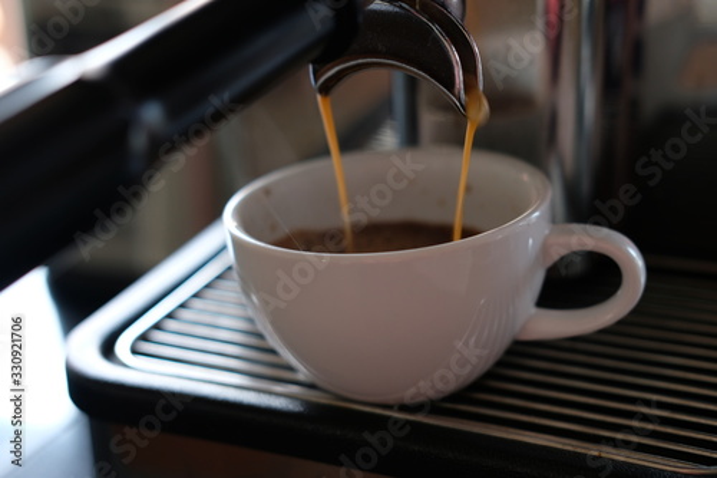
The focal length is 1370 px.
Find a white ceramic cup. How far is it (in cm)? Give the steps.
Position in the image: (413, 289)
Edges: (238, 272), (643, 272)
Size in pixels = 643 - 238 = 405 px
Physical size ≈ 10.8 cm
Distance from the camera = focal length · physical size / size in pixels = 1370 · 10.8 / 405 = 36.5 cm
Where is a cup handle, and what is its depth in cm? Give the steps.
Position in the image: (597, 312)
Edges: (548, 339), (621, 234)
Size in pixels = √((621 - 548)² + (339 - 234)²) = 128 px
Physical size ≈ 3.5 cm
Distance from the camera = focal length · physical size / size in pixels = 1370 · 3.5 / 128 = 37.5 cm
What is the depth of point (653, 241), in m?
0.44
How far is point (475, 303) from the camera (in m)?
0.36
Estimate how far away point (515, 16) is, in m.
0.40
